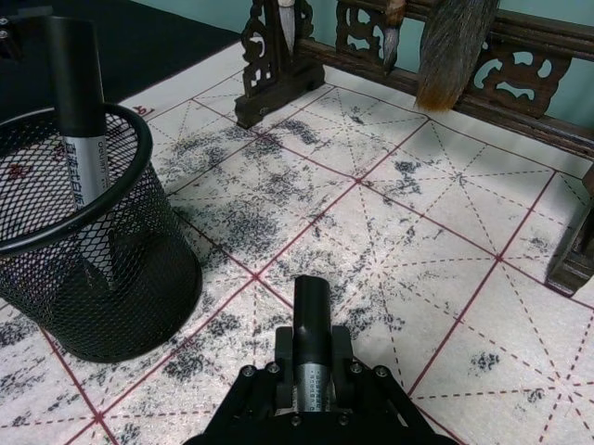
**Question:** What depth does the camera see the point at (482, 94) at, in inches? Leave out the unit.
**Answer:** 8.3

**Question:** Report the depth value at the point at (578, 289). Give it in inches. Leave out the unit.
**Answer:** 7.6

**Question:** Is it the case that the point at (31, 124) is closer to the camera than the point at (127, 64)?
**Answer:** yes

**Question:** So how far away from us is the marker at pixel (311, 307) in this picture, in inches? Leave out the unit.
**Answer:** 6.2

